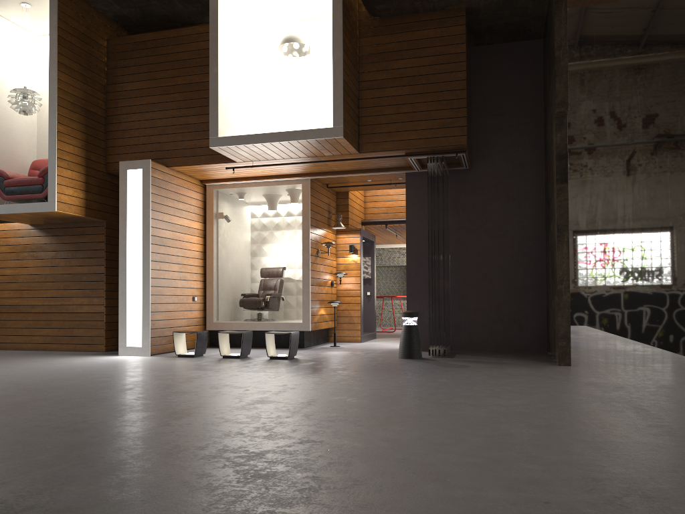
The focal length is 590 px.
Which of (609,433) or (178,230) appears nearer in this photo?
(609,433)

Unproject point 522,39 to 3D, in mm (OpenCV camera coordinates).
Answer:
(2935, -4016, 9645)

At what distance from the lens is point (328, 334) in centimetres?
1204

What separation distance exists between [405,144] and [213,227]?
4100mm

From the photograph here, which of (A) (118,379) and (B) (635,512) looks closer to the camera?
(B) (635,512)

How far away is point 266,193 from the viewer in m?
11.3

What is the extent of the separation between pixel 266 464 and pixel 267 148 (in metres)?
6.34

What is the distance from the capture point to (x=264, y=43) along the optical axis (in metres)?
10.2

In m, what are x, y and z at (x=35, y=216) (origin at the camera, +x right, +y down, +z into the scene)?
(-4.93, -1.12, 9.50)

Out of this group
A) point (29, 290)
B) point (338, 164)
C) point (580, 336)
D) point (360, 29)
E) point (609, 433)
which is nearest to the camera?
point (609, 433)

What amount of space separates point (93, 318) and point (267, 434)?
738 cm

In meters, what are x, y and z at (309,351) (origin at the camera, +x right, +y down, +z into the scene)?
(-0.56, 1.09, 10.04)

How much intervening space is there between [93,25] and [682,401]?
10020 millimetres

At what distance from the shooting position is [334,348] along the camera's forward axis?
34.7ft

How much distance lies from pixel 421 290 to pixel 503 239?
1.58 m

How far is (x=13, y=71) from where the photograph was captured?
32.9ft

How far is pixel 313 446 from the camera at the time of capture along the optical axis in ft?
11.3

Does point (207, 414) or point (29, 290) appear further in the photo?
point (29, 290)

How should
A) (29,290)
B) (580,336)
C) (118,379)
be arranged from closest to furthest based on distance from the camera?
(118,379) → (29,290) → (580,336)

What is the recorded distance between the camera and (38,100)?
414 inches

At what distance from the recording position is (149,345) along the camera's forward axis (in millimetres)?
9230

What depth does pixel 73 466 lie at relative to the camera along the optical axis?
3.04 m

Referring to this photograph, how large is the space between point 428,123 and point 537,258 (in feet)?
9.34
